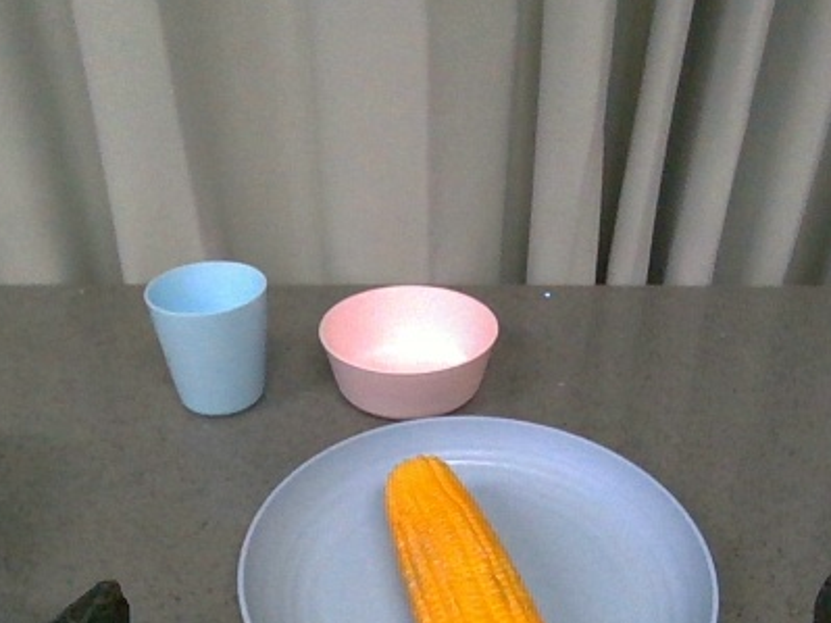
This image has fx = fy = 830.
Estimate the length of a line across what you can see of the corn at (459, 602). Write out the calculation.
True span ≈ 4.9 cm
Edges: (417, 620), (519, 579)
Apparent span = √((519 − 417)² + (620 − 579)²) = 110 px
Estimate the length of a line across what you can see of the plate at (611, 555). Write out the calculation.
True span ≈ 22.1 cm
Edges: (238, 592), (717, 592)
Apparent span = 717 − 238 = 479 px
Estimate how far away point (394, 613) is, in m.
0.402
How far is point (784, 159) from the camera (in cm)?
67.0
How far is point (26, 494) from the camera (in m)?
0.490
